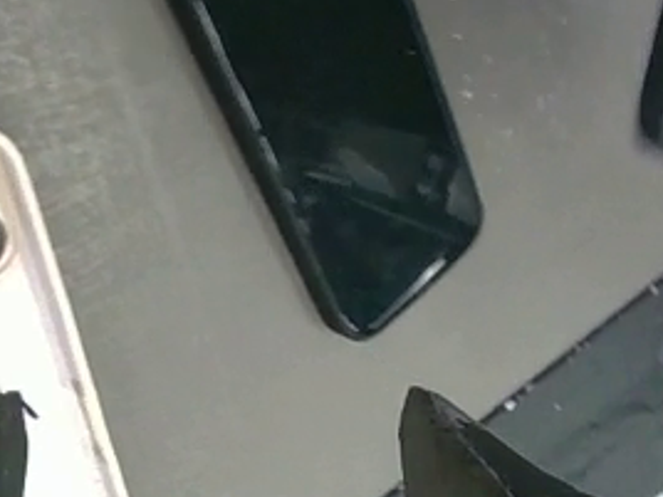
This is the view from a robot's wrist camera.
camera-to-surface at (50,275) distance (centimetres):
26.3
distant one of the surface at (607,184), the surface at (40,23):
surface at (607,184)
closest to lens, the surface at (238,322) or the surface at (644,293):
surface at (238,322)
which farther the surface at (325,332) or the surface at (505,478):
surface at (325,332)
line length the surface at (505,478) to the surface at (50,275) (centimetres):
18.4
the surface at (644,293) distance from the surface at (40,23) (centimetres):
32.2
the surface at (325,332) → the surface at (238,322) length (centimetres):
3.9
